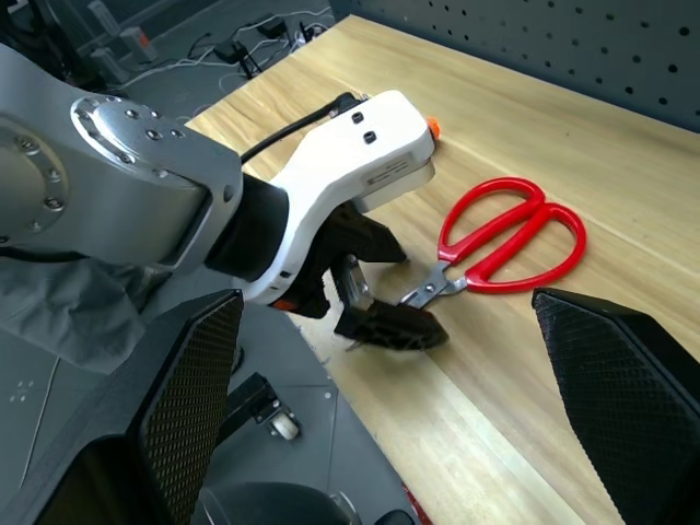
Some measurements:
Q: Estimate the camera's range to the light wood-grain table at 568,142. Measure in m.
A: Seen from the camera, the light wood-grain table at 568,142 lies at a depth of 0.315 meters.
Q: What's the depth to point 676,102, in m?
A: Point 676,102 appears at a camera distance of 0.278 meters.
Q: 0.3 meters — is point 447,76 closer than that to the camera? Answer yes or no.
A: no
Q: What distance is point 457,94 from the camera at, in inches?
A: Point 457,94 sits 15.5 inches from the camera.
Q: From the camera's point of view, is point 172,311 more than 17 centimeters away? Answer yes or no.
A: no
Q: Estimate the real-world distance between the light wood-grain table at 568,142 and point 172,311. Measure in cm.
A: A straight line from the light wood-grain table at 568,142 to point 172,311 would be 32.1 centimeters long.
